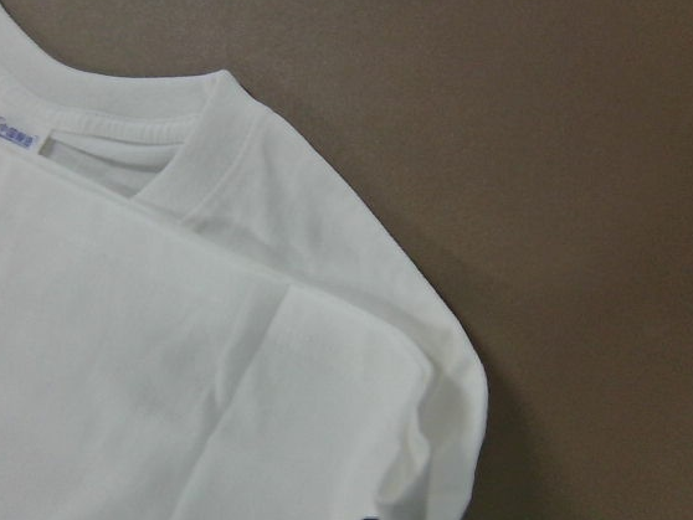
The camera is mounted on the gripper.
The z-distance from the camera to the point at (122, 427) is 0.220 m.
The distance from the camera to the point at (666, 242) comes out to 0.183 m.
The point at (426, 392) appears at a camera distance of 0.187 m.
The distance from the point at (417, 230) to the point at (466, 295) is 0.028 m.
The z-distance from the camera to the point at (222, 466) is 0.208 m.
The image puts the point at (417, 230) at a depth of 0.201 m.
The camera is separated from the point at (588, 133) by 0.191 m.
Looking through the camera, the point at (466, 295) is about 0.196 m away.
